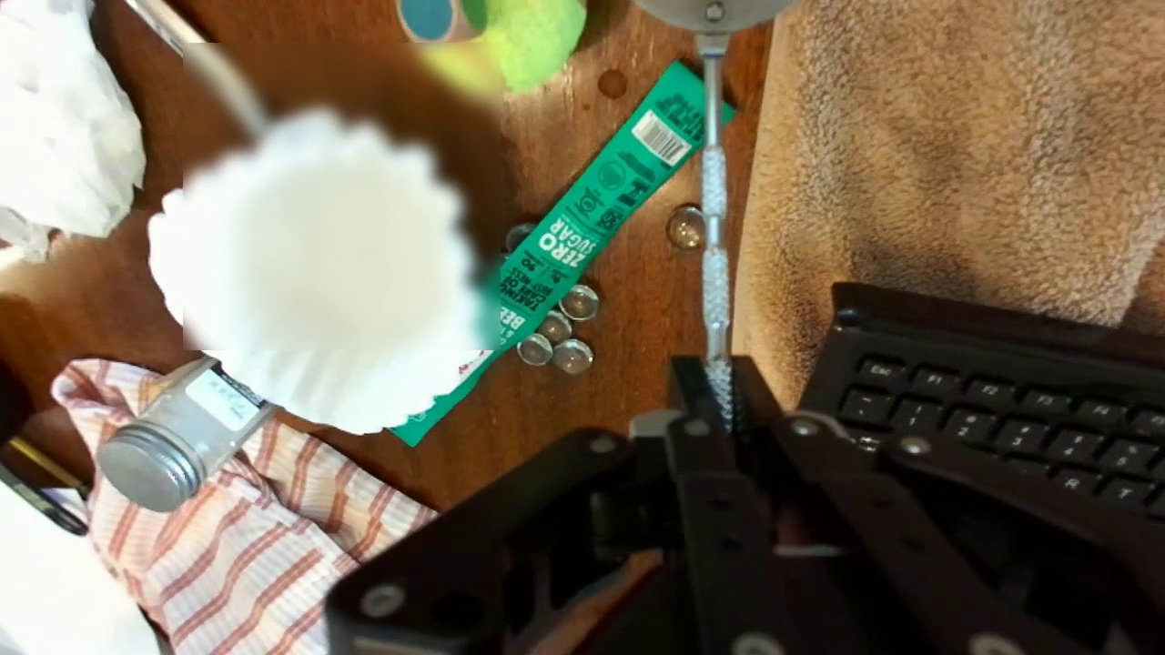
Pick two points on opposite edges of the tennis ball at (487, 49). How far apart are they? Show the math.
Real size ~ 5.0 cm
Edges: (422, 49), (574, 49)
Size in the image = 574 - 422 = 152 px
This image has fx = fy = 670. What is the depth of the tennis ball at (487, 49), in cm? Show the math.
Distance = focal length * real size / size in the image = 670 * 5.0 / 152 = 22.0 cm
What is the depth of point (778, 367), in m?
0.288
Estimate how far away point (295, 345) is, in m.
0.340
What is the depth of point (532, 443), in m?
0.374
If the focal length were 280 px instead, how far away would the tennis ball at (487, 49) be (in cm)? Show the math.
Distance = focal length * real size / size in the image = 280 * 5.0 / 152 = 9.2 cm
